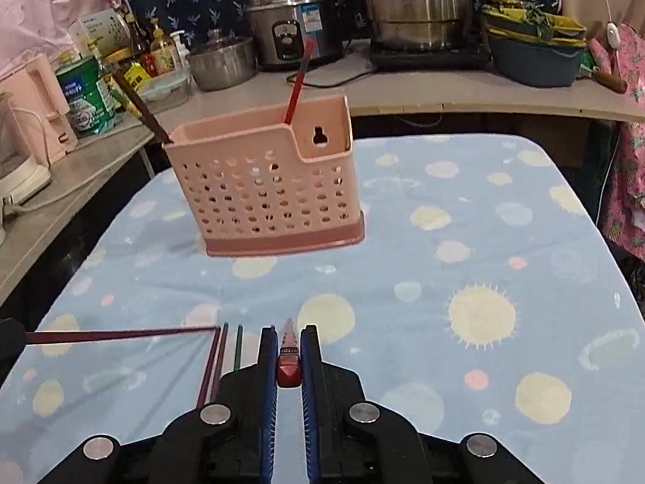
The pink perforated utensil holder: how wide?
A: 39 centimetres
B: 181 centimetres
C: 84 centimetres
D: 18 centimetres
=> D: 18 centimetres
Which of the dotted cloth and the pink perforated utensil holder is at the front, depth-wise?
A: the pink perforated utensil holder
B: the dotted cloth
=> B: the dotted cloth
